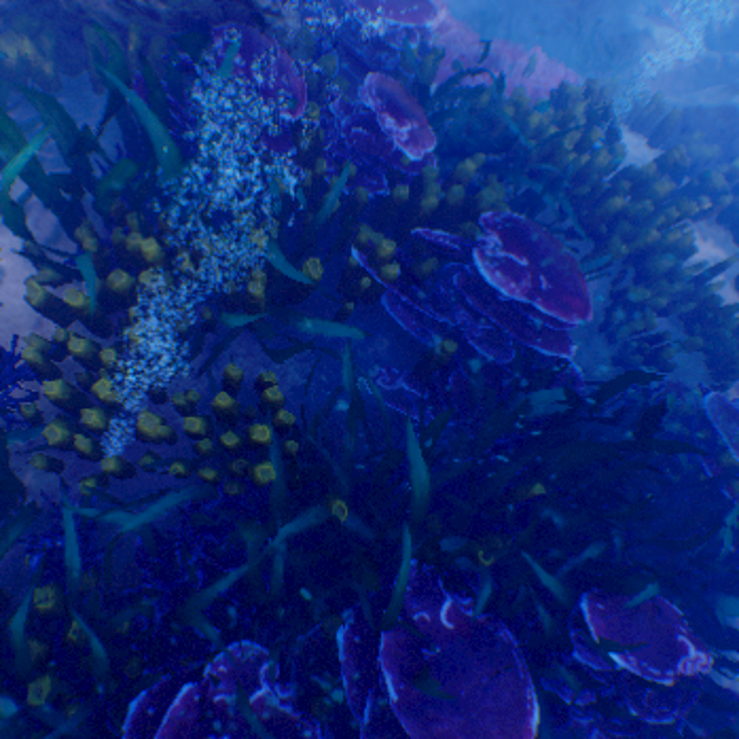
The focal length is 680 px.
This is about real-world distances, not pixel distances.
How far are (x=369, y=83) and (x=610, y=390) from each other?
9.85 ft

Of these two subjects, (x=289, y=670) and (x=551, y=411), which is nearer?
(x=289, y=670)

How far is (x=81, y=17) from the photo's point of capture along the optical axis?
5.25 metres

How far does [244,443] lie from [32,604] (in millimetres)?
1581

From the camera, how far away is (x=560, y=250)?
16.6 ft

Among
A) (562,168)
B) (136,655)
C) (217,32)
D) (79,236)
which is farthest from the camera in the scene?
(562,168)

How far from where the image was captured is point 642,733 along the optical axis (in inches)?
184

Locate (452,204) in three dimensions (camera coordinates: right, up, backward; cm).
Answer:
(64, 131, -548)

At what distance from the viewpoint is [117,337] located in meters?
4.71

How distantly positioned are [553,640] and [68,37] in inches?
237

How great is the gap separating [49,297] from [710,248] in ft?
26.0

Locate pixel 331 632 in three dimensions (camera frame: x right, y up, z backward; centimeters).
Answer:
(-25, -162, -413)

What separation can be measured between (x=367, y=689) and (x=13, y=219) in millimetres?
3517

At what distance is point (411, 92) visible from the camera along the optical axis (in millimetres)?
6879

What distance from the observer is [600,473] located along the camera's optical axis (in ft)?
15.8

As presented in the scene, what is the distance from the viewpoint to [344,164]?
5283mm

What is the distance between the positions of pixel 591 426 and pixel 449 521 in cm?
119

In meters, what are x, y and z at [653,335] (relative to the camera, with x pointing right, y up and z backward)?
(2.85, 0.34, -7.06)

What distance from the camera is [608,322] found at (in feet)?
22.1

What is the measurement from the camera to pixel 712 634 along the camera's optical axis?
5488 mm

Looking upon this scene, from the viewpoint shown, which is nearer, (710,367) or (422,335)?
(422,335)

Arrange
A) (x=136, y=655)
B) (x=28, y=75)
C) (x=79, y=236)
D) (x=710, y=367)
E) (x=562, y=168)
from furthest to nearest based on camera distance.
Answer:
1. (x=710, y=367)
2. (x=562, y=168)
3. (x=28, y=75)
4. (x=79, y=236)
5. (x=136, y=655)

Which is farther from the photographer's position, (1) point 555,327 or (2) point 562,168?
(2) point 562,168
